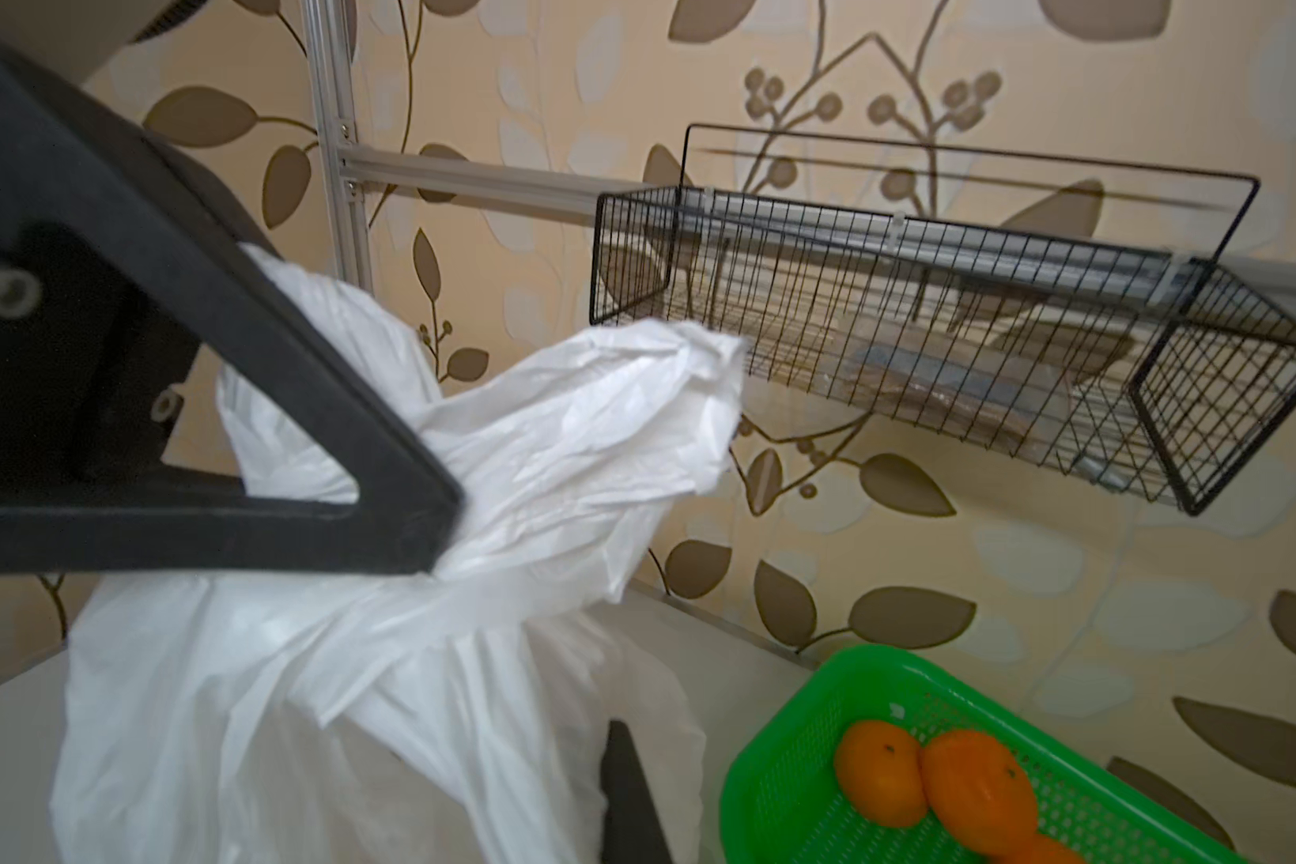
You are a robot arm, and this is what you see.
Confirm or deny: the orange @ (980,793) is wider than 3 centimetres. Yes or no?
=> yes
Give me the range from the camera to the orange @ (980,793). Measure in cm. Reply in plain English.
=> That's 38.5 centimetres.
